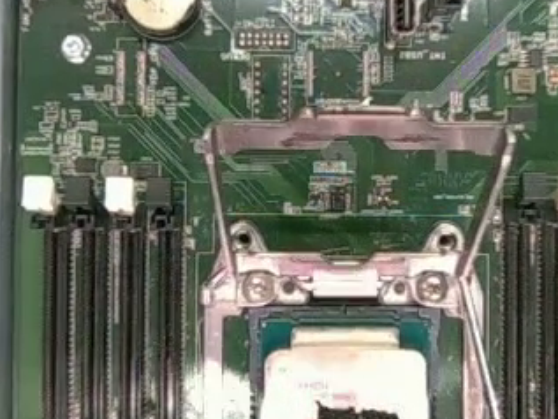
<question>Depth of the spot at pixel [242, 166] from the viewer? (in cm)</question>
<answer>19.2 cm</answer>
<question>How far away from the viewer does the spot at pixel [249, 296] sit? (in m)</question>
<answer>0.189 m</answer>
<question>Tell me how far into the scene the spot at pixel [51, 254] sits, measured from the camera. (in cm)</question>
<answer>19.2 cm</answer>
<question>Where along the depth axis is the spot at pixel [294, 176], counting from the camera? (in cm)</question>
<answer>19.2 cm</answer>
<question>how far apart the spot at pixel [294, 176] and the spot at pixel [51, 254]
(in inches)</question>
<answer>2.7 in</answer>
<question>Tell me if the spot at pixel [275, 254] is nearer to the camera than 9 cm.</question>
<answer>no</answer>
